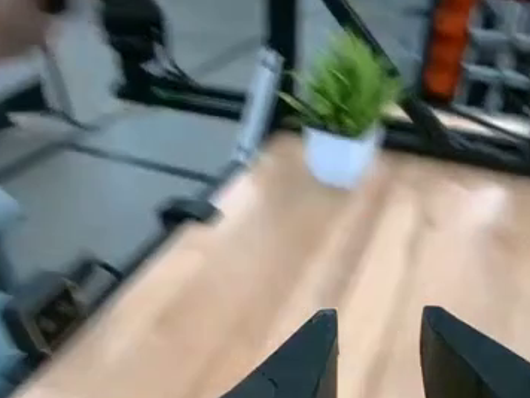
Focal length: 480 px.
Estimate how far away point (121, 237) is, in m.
1.709
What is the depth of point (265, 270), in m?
0.444
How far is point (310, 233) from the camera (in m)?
0.492
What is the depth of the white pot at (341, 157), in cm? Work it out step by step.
Real size ≈ 7.9 cm
Edge pixels: (305, 158), (373, 156)
Size in pixels = √((373 − 305)² + (158 − 156)²) = 68 px
Depth = focal length × real size ÷ size in pixels = 480 × 7.9 ÷ 68 = 55.8 cm
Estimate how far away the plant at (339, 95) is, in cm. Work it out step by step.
Real size ≈ 9.6 cm
Edge pixels: (312, 125), (376, 57)
Size in pixels = √((376 − 312)² + (125 − 57)²) = 93 px
Depth = focal length × real size ÷ size in pixels = 480 × 9.6 ÷ 93 = 49.5 cm
